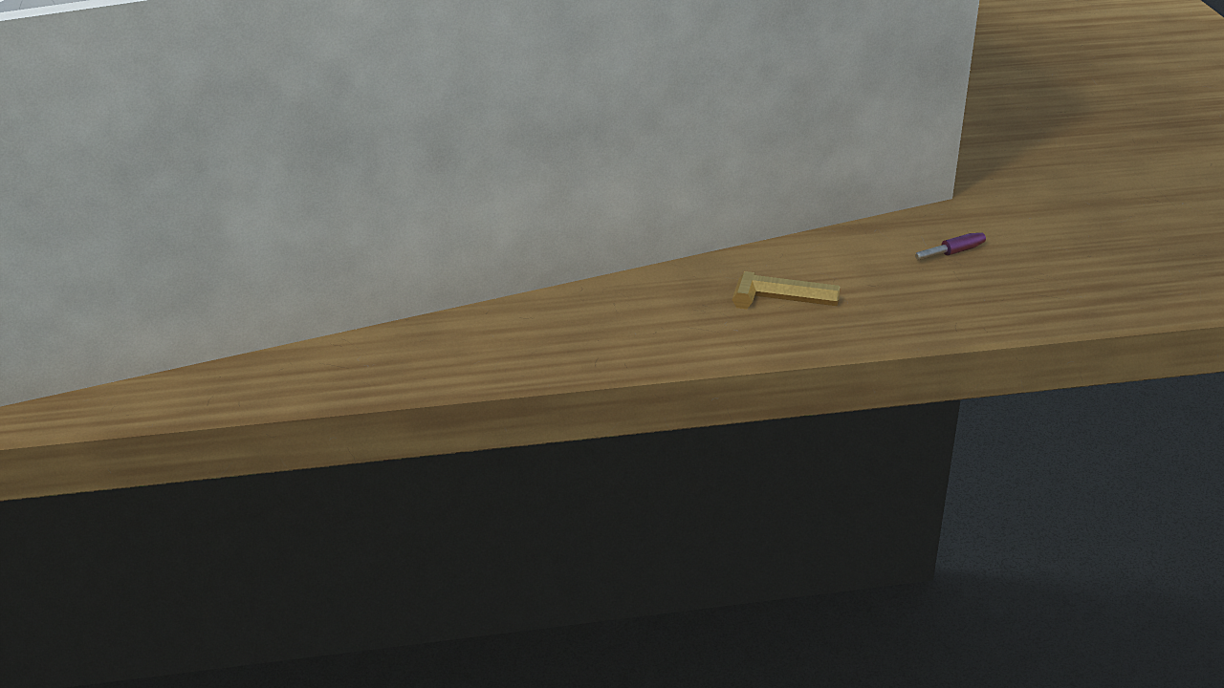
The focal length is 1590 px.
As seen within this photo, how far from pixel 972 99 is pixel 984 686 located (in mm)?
863

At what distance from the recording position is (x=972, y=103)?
94.6 cm

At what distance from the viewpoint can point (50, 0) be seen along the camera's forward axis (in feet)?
2.79

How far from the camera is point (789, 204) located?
2.634 ft

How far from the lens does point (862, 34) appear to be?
767 mm

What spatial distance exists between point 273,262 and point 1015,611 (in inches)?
48.34

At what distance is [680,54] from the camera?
2.400ft

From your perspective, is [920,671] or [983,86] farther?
[920,671]

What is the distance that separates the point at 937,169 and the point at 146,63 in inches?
16.02

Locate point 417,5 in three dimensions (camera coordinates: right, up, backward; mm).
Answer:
(-82, 142, -667)

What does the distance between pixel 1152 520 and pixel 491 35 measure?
1.40 meters

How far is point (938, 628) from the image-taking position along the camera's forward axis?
67.19 inches

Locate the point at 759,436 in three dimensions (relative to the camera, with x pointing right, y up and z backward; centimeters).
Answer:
(15.0, -9.4, -161.4)

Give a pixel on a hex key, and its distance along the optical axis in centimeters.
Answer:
(782, 290), 75.6 centimeters

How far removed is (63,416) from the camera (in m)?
0.68

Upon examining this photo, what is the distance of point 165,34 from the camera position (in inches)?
24.82

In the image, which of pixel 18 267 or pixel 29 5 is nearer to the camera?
pixel 18 267

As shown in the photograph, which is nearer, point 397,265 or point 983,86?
point 397,265
